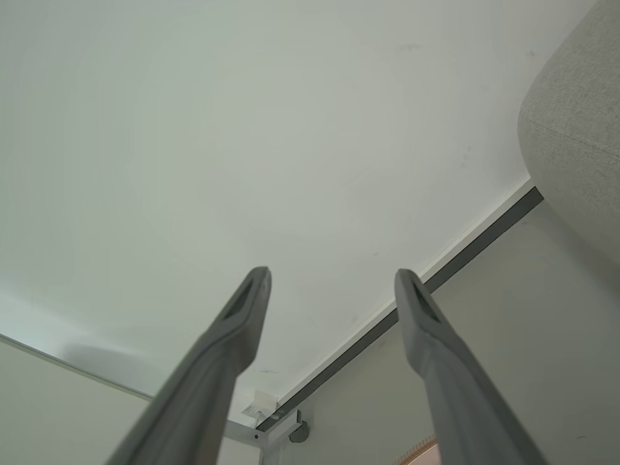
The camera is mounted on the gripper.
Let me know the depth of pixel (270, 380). 999 millimeters
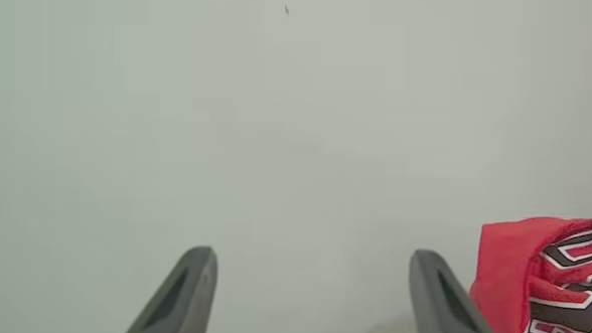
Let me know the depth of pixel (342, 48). 573 millimeters
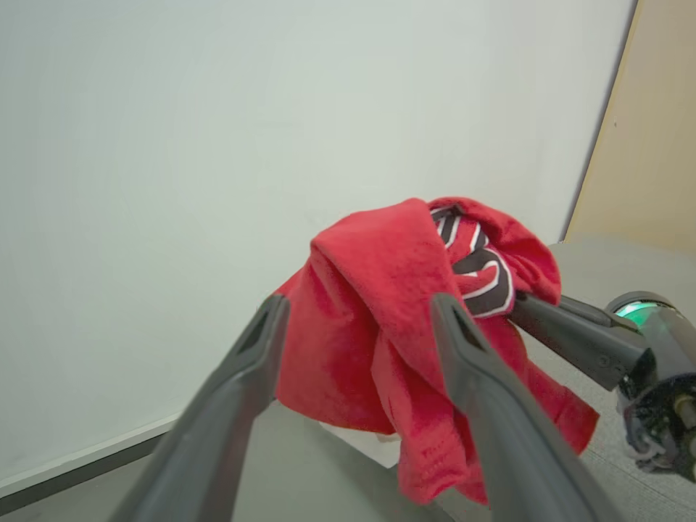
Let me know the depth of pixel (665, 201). 1222 millimeters
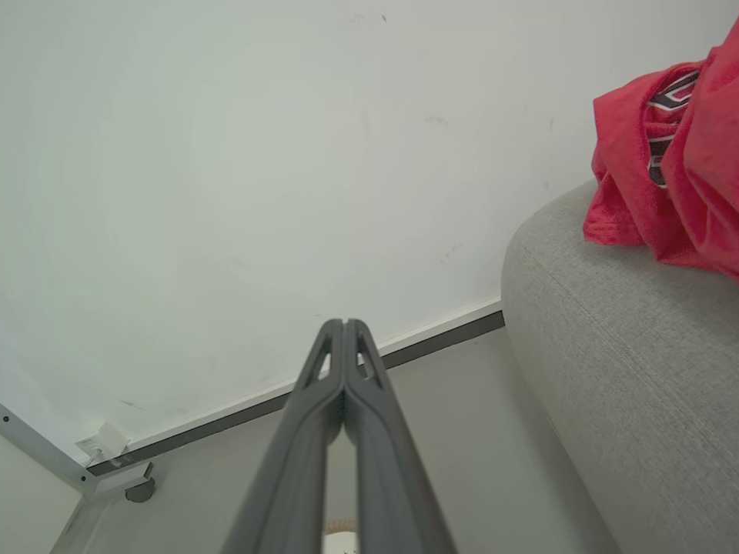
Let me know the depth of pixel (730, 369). 204 millimeters
